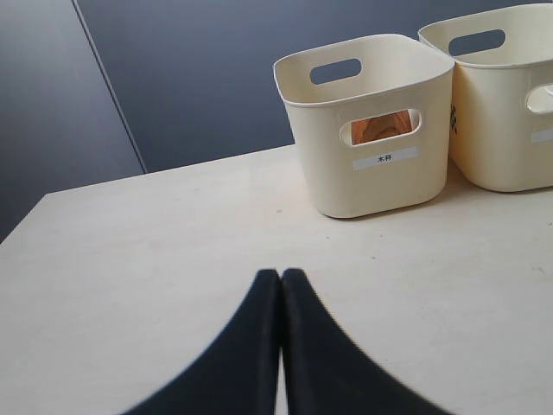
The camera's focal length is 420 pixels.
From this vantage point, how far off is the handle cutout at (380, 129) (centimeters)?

56.1 cm

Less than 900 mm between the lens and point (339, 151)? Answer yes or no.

yes

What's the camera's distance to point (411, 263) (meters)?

0.422 m

